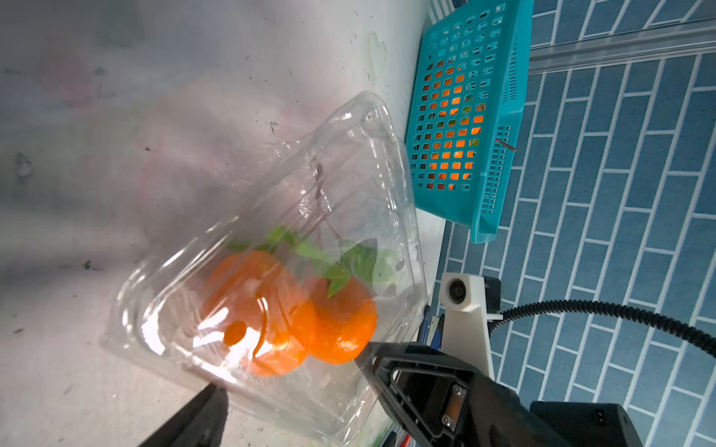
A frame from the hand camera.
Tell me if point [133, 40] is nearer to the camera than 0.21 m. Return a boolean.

True

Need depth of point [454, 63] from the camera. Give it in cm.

Approximately 26.9 cm

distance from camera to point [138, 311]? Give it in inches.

Approximately 4.6 in

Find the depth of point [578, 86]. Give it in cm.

Approximately 50.9 cm

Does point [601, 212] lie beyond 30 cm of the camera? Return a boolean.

True

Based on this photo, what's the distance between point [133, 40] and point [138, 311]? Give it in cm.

Approximately 10.9 cm

